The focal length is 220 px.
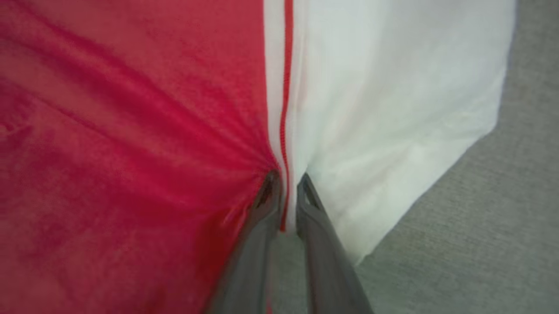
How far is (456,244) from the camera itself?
8.7 cm

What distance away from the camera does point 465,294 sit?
0.292ft

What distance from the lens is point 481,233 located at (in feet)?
0.28

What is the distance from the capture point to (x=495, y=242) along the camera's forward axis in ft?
0.28

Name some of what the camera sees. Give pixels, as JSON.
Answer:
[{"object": "garment", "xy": [130, 109]}]

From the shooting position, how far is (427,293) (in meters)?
0.09

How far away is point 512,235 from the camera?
0.276ft

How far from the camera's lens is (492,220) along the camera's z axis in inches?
3.34

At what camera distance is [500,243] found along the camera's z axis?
0.09 metres

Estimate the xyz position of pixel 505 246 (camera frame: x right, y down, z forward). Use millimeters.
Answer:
(96, 37, 85)

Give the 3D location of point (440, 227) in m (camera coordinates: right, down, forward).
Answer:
(0.067, 0.029, 0.087)

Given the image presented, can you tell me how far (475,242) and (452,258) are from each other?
0.039 ft
